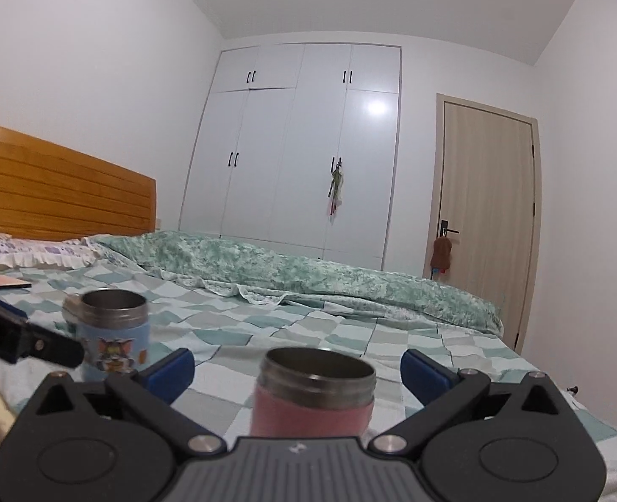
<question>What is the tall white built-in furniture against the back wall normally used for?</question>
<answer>storing clothes and belongings</answer>
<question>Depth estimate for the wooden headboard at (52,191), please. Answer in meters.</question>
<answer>about 1.23 metres</answer>
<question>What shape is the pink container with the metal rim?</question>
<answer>cylindrical</answer>
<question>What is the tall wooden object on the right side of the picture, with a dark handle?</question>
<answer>a door</answer>
